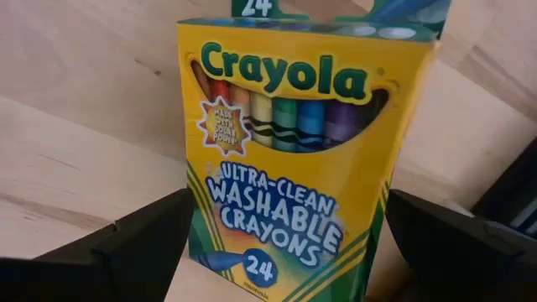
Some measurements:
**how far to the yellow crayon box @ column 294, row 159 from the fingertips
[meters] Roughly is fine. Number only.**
0.03

